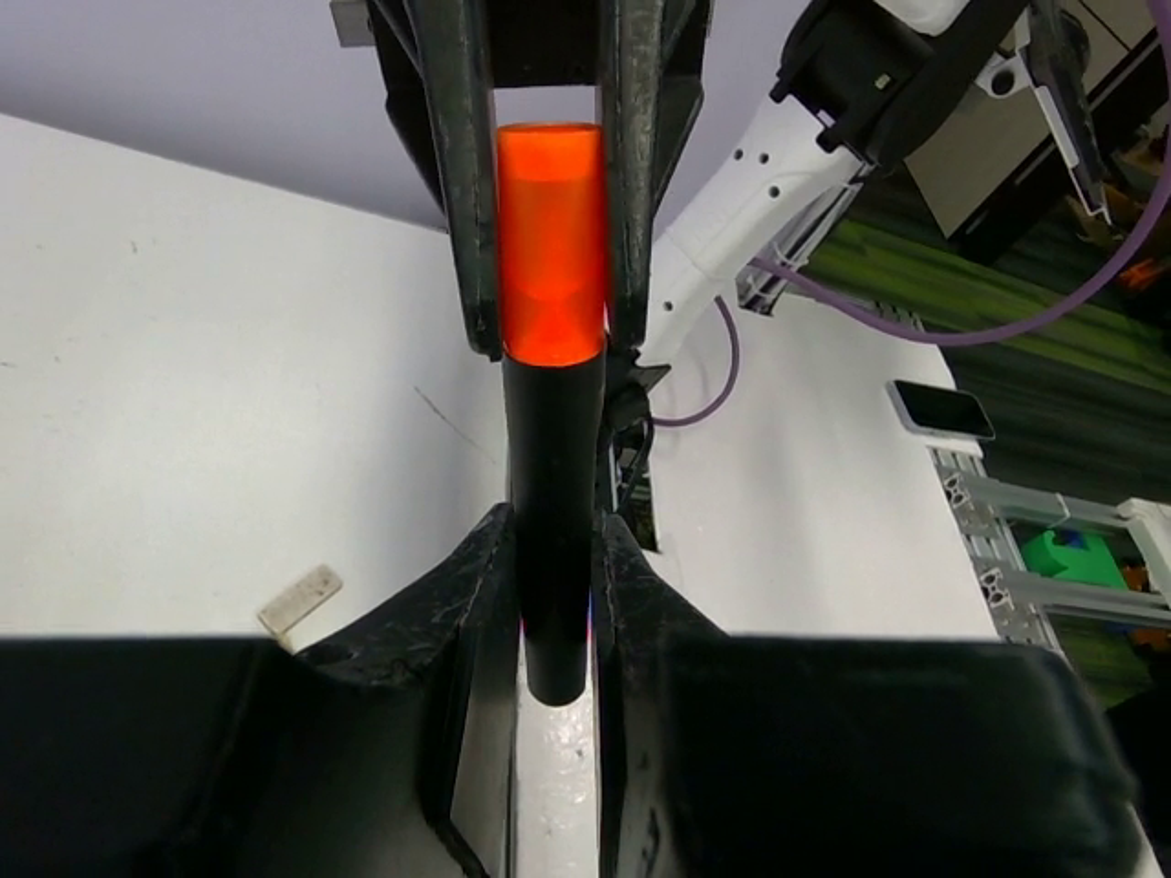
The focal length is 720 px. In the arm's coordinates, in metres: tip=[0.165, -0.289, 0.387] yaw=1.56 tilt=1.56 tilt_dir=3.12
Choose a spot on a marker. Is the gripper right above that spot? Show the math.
Marker: at (551, 458)
Where the gripper would land: (365, 840)
Offset right in the picture ≈ -0.011 m (measured in the arm's xy plane; from this camera angle, the point appears right of the landing spot)
Offset up in the picture ≈ -0.008 m (measured in the arm's xy plane; from this camera angle, the point appears above the landing spot)
Picture right, in the arm's axes = (cos(yaw), sin(yaw)) = (cos(1.56), sin(1.56)) = (0.011, 1.000)
Picture up, in the arm's axes = (-sin(yaw), cos(yaw)) = (-1.000, 0.011)
Move = offset right · picture right + offset up · picture up = -0.011 · (0.011, 1.000) + (-0.008) · (-1.000, 0.011) = (0.008, -0.011) m
Goal = tip + move = (0.165, -0.289) + (0.008, -0.011) = (0.173, -0.300) m
Distance to move = √(0.008² + (-0.011)²) = 0.014 m
Lined up (within 0.02 m)? 0.014 < 0.02, so yes
